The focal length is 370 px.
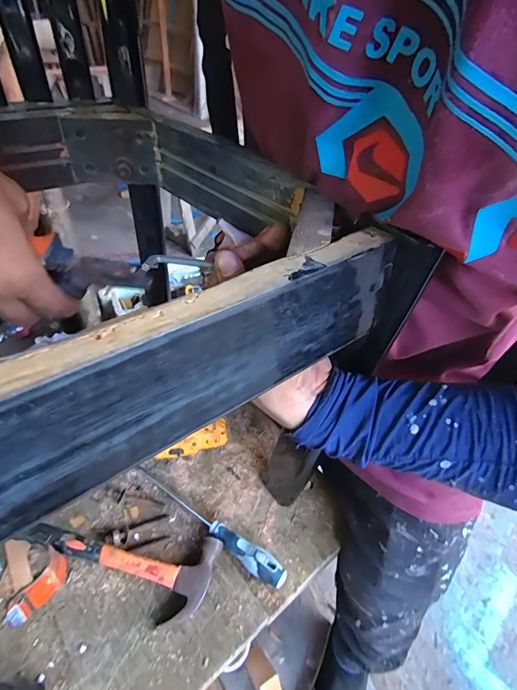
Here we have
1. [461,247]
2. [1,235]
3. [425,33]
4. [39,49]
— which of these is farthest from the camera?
[39,49]

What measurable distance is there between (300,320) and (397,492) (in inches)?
11.41

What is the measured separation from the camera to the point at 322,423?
0.25 metres

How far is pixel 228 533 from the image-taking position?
467 mm

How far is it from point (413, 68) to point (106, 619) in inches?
21.91

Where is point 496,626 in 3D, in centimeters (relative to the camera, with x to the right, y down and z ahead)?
(62.6, 73.9, 96.4)

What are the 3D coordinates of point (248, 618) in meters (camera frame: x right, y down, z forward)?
(-0.011, 0.316, 0.425)

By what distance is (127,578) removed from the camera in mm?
445

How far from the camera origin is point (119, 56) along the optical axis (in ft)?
1.28

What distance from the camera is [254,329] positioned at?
0.558 feet

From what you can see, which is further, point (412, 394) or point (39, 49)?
point (39, 49)

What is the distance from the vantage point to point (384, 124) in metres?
0.18

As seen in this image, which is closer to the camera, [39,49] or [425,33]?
[425,33]

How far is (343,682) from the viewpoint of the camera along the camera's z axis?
723mm

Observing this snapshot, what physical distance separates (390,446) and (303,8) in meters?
0.24

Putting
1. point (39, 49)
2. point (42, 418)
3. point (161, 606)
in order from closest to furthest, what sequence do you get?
1. point (42, 418)
2. point (39, 49)
3. point (161, 606)

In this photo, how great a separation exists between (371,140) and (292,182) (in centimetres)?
8.7

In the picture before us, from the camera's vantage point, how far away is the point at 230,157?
0.31 m

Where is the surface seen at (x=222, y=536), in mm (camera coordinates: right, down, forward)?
(-45, 243, 465)

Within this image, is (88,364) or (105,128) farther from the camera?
(105,128)

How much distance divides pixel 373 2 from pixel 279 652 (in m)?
1.04

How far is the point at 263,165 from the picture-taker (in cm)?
28.9

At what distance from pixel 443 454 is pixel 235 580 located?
34.2 centimetres
